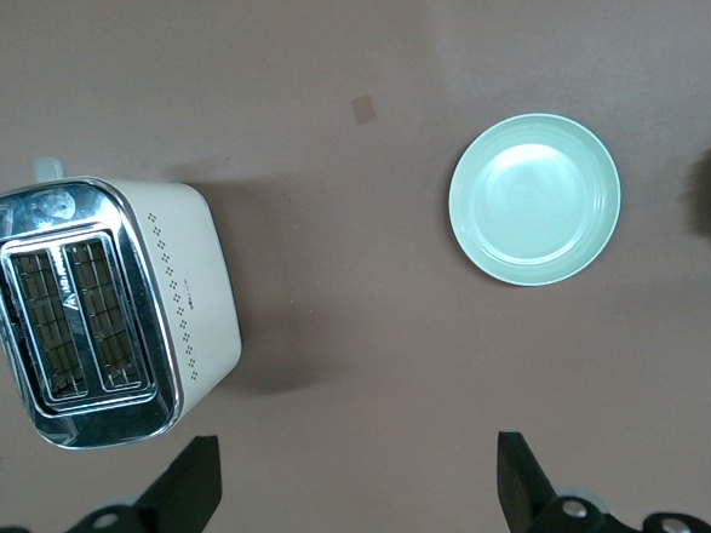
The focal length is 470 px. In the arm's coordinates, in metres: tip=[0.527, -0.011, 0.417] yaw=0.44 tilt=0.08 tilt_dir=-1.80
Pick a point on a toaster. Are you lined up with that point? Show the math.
Toaster: at (108, 304)
Where the gripper would land: (401, 264)
Error right in the picture ≈ -0.266 m
Error up in the picture ≈ -0.009 m
Picture right, in the arm's axes = (cos(yaw), sin(yaw)) = (cos(0.44), sin(0.44)) = (0.905, 0.426)
Picture up, in the arm's axes = (-sin(yaw), cos(yaw)) = (-0.426, 0.905)
Move = error right * picture right + error up * picture up = -0.266 * (0.905, 0.426) + (-0.009) * (-0.426, 0.905) = (-0.237, -0.121) m
New position = tip + move = (0.527, -0.011) + (-0.237, -0.121) = (0.290, -0.132) m
Distance to move = sqrt((-0.237)^2 + (-0.121)^2) = 0.266 m
Lined up (within 0.02 m)? 0.266 >= 0.02, so no
